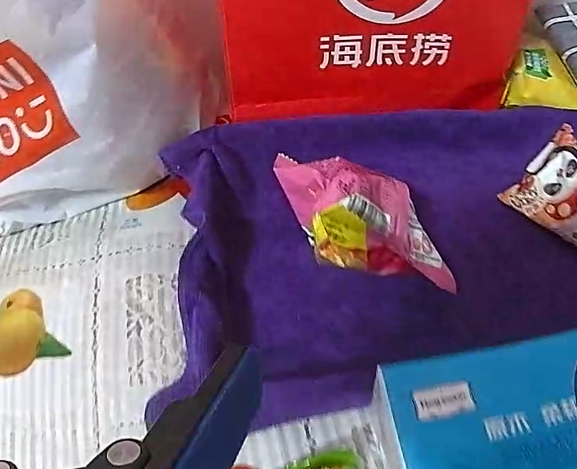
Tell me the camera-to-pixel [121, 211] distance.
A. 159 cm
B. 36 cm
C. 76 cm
B
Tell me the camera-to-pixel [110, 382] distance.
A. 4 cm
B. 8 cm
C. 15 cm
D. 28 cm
D
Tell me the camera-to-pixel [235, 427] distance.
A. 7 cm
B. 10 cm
B
